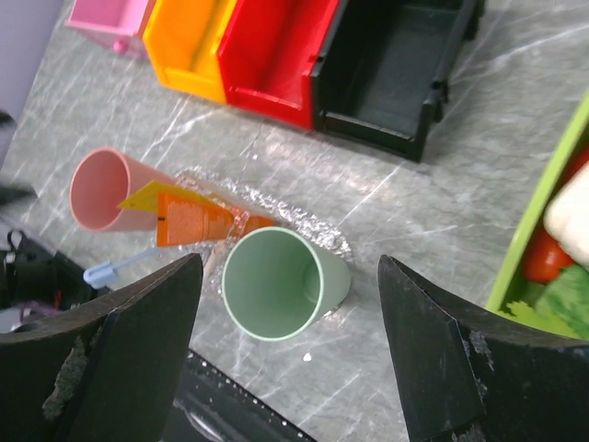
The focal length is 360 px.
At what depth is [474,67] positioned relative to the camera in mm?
364

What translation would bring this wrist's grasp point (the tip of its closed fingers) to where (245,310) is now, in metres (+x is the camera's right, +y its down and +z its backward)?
(-0.041, 0.057, -0.149)

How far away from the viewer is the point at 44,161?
0.62 metres

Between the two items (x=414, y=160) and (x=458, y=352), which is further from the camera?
(x=414, y=160)

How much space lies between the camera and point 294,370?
401 millimetres

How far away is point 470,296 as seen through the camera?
0.34m

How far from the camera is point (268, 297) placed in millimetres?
336

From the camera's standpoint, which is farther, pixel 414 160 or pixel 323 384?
pixel 323 384

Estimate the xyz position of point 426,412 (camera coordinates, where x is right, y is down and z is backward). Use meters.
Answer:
(0.032, 0.049, -0.090)

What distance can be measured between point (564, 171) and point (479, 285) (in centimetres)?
12.5

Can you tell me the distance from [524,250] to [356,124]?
7.27 inches

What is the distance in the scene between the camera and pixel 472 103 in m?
0.36

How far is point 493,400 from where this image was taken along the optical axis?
6.0cm

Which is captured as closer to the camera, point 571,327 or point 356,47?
point 571,327

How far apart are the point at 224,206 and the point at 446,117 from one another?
24.3 cm

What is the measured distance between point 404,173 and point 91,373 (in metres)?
0.35

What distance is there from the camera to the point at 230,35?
39.2cm

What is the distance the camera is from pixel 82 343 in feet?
0.23

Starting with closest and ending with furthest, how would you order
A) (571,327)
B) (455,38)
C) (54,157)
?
(571,327) < (455,38) < (54,157)

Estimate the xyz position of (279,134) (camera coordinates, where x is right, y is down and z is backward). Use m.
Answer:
(-0.027, -0.103, -0.443)

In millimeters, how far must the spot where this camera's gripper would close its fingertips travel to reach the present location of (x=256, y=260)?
175

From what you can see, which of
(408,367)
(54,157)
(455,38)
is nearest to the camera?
(408,367)

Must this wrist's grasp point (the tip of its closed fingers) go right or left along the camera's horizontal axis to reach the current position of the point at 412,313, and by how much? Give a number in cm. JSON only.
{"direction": "right", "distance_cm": 3.7}

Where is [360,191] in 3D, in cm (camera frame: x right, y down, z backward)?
(6.5, -2.9, -39.5)

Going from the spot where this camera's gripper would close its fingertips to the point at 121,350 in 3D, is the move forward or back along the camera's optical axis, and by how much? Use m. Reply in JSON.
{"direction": "back", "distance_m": 0.065}

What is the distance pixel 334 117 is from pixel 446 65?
0.11 meters

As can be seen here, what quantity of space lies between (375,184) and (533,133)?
0.15 metres
